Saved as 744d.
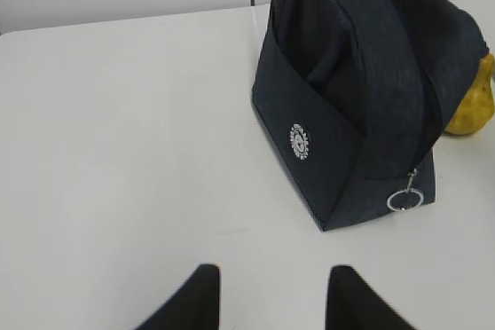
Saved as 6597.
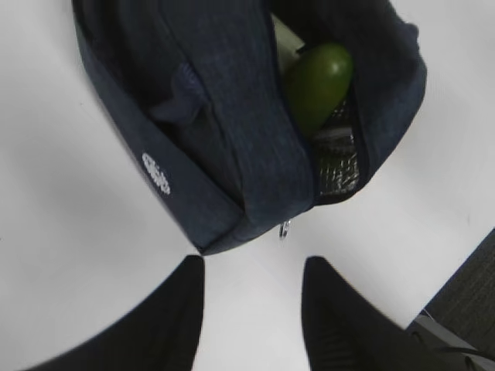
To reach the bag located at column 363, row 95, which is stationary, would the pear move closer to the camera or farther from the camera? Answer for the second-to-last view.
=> closer
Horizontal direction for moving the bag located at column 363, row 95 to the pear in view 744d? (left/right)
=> right
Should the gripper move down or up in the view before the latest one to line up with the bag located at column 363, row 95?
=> up
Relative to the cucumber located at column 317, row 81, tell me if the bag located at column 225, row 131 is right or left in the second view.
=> left
